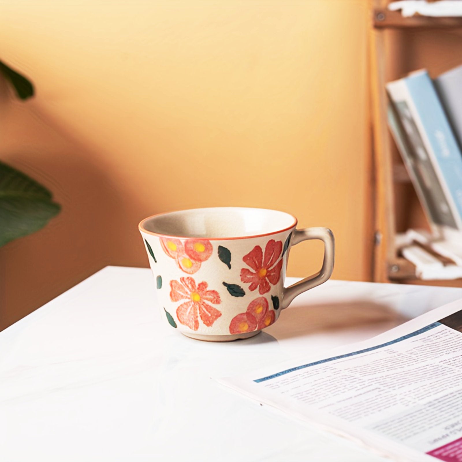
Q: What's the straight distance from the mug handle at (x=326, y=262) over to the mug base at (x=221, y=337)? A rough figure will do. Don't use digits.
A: nine centimetres
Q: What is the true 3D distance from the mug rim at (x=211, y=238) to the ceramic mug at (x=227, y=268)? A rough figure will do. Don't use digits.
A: two centimetres
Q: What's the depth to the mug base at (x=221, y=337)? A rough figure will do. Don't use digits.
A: fifty-two centimetres
